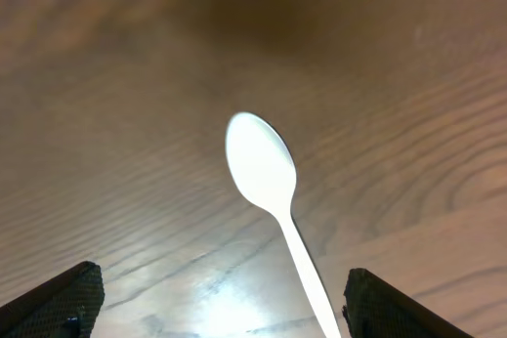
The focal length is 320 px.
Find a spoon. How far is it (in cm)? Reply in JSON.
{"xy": [260, 161], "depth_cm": 19.5}
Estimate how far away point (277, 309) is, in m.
0.215
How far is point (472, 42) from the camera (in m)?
0.181
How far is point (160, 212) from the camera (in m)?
0.202
